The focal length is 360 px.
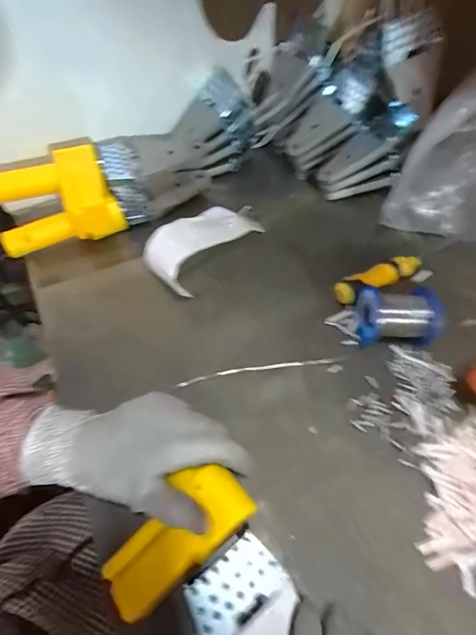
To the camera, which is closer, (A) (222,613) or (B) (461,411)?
(A) (222,613)

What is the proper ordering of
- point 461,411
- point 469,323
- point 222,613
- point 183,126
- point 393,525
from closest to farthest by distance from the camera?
point 222,613, point 393,525, point 461,411, point 469,323, point 183,126

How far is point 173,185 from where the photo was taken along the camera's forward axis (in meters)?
0.524

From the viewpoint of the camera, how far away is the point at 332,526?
0.309 m

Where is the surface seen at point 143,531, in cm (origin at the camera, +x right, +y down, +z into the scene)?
(-7.2, 16.3, 27.4)

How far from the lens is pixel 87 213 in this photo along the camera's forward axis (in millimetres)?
403

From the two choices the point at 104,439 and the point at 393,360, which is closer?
the point at 104,439

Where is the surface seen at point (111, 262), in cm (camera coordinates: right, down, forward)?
(-16.4, -7.2, 46.9)

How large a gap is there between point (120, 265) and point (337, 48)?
43.5 centimetres

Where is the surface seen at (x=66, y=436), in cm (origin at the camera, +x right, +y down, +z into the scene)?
(-13.7, 9.5, 28.9)

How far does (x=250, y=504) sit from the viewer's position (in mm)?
280

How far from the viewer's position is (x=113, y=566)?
0.269 meters

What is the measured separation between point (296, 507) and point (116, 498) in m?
0.154

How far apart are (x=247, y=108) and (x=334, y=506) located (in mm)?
515

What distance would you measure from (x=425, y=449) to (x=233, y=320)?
0.228 meters

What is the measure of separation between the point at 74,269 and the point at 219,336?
0.687 ft

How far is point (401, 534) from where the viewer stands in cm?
30.0

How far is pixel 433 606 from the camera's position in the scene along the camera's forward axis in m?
0.274

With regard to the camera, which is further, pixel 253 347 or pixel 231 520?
pixel 253 347

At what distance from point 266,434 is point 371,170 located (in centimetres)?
39.0

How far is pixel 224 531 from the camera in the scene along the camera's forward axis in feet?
0.869

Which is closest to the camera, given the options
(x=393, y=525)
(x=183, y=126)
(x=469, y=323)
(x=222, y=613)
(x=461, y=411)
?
(x=222, y=613)

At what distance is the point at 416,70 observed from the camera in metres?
0.484
